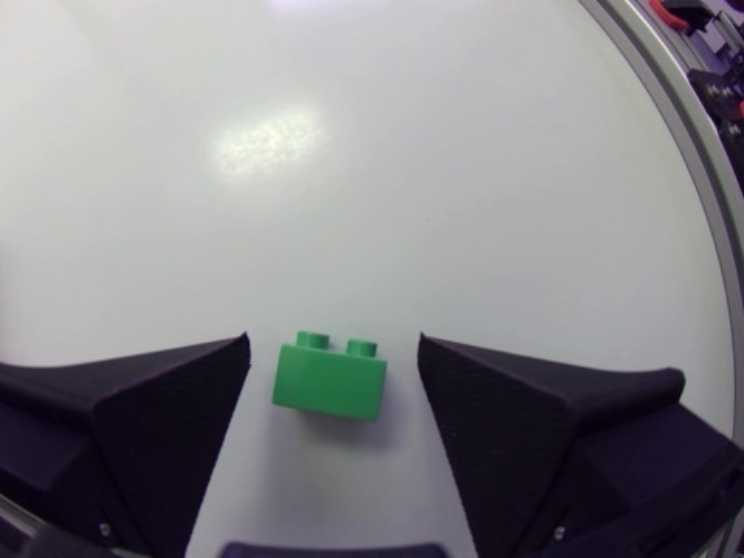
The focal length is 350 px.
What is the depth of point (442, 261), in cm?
13.5
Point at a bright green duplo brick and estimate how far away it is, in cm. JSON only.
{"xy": [327, 382], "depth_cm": 9.8}
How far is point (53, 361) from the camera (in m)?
0.131
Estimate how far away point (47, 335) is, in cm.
13.5
